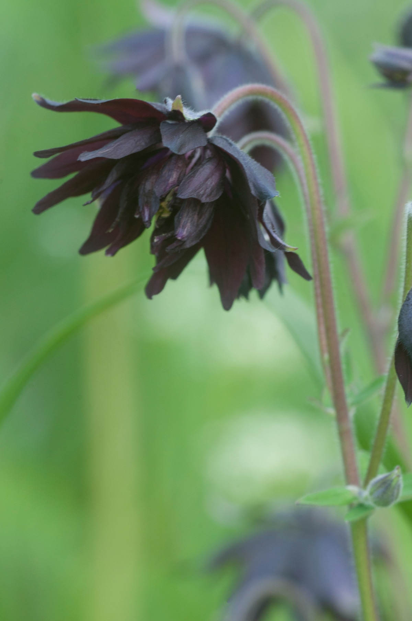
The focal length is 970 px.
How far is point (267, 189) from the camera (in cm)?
13.4
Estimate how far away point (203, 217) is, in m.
0.145
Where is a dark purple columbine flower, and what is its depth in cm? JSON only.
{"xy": [170, 192], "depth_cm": 15.0}
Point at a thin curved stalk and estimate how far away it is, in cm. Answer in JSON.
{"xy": [302, 185], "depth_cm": 15.7}
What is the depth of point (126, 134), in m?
0.144
